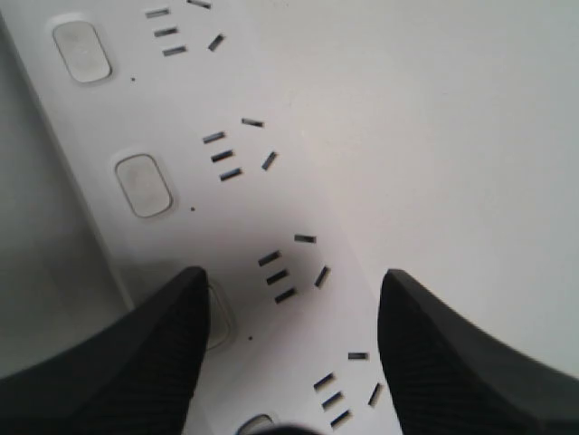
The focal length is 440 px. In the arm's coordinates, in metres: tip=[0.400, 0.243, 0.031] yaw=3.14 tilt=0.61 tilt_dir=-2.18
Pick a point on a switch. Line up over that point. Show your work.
Switch: at (218, 317)
Spot straight below the gripper: (270, 314)
Offset right in the image ~ -0.016 m
Offset up in the image ~ -0.001 m
Image right, in the arm's axes = (cos(yaw), sin(yaw)) = (cos(3.14), sin(3.14)) = (-1.000, 0.002)
Image up, in the arm's axes = (-sin(yaw), cos(yaw)) = (-0.002, -1.000)
Move = offset right * image right + offset up * image up = -0.016 * (-1.000, 0.002) + (-0.001) * (-0.002, -1.000) = (0.016, 0.001) m
New position = tip + move = (0.400, 0.243) + (0.016, 0.001) = (0.416, 0.244) m
Length of the move = sqrt(0.016**2 + 0.001**2) = 0.016 m
Lined up before moving (within 0.02 m)? 0.016 < 0.02, so yes
